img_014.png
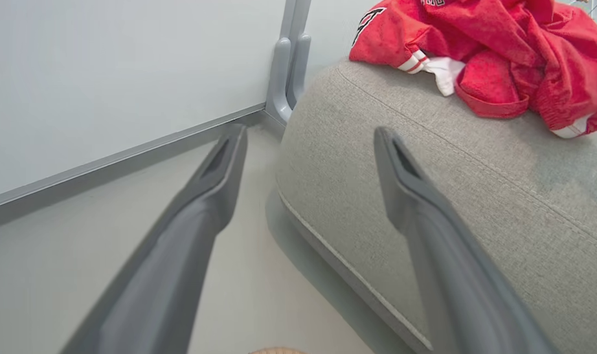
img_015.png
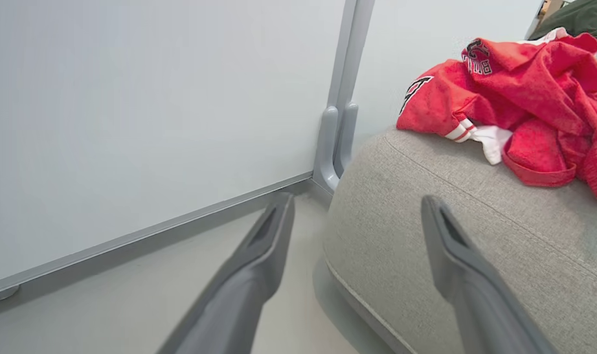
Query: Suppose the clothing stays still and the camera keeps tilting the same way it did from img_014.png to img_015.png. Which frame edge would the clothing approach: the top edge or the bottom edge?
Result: The bottom edge
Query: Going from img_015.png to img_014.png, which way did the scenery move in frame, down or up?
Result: Up
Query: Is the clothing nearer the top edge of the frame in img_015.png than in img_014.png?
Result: No
